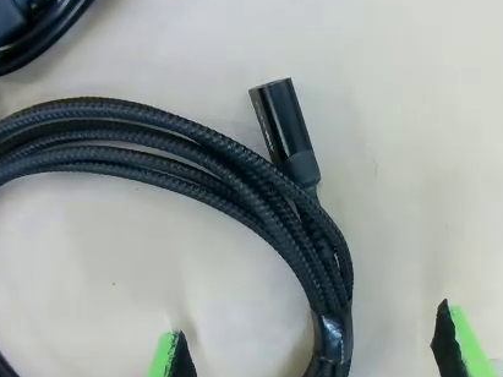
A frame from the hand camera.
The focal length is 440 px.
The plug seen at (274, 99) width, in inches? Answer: 0.5 inches.
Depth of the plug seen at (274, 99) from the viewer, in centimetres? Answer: 12.2 centimetres.
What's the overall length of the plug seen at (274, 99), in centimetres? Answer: 3.1 centimetres.
